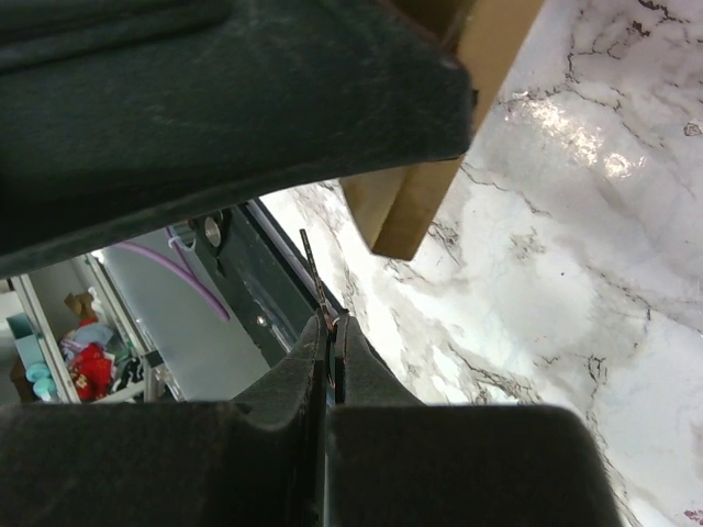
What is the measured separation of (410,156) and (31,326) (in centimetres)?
236.5

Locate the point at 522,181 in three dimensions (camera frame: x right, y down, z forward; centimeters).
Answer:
(7.3, -3.6, 18.6)

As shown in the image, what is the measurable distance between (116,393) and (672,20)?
2126 millimetres

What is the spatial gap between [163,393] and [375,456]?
0.963 metres

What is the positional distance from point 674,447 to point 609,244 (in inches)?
3.47

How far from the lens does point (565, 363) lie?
199 mm

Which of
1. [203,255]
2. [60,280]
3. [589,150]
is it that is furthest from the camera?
[60,280]

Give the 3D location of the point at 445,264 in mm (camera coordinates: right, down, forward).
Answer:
(49, -1, 233)

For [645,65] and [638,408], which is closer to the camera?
[645,65]

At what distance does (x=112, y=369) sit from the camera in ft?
6.121

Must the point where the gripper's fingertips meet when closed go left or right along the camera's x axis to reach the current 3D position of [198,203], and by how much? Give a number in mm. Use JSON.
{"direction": "left", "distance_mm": 16}

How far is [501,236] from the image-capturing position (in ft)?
0.665

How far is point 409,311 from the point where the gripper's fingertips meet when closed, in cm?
12.4

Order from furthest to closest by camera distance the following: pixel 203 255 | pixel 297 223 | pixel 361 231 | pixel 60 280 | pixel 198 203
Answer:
pixel 60 280 → pixel 203 255 → pixel 297 223 → pixel 361 231 → pixel 198 203

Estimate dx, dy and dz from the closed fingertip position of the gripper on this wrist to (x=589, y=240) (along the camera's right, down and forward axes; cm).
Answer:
(10.1, -3.0, 2.4)

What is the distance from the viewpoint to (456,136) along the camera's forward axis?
6.1 cm

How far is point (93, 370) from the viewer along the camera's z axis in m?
1.833

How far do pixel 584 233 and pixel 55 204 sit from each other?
6.96 inches

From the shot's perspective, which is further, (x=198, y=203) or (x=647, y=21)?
(x=647, y=21)

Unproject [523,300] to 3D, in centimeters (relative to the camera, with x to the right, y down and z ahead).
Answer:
(8.0, 1.6, 20.4)

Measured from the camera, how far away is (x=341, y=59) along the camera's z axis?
0.054m

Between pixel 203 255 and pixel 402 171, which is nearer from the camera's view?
pixel 402 171

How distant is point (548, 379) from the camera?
208 mm

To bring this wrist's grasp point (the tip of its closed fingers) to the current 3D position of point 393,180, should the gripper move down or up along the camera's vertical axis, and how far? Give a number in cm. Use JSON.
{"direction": "up", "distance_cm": 3.4}

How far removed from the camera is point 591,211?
16.9cm

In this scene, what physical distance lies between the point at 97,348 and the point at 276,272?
1906 millimetres

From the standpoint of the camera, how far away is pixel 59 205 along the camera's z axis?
6.0 cm
